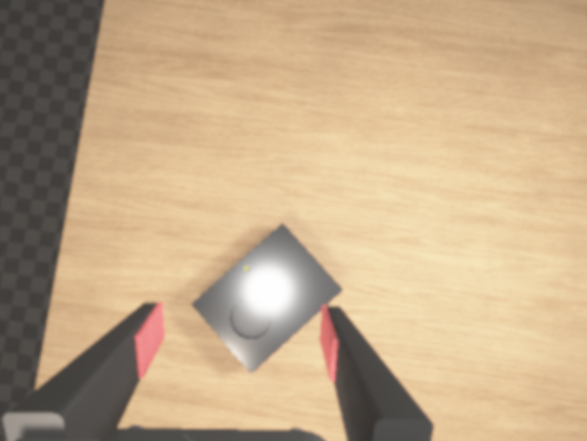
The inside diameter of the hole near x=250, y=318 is 5.0 cm.
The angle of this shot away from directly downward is 11 degrees.
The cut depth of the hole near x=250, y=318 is 1.3 cm.
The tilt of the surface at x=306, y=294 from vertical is 90 degrees.
